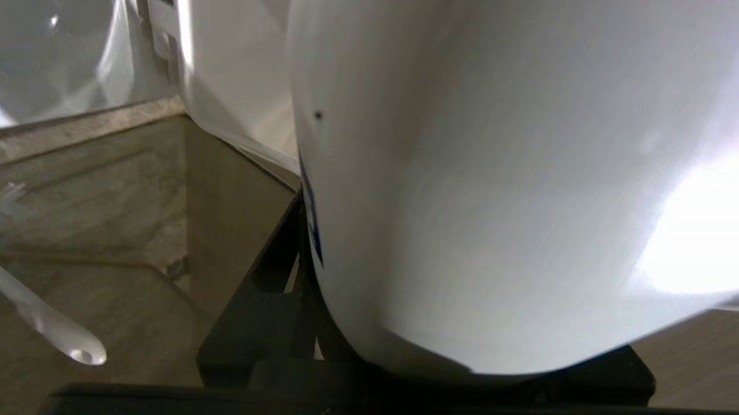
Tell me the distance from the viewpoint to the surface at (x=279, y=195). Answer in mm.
798 millimeters
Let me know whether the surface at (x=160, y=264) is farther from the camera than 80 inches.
Nope
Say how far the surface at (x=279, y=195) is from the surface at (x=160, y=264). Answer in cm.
47.8 centimeters
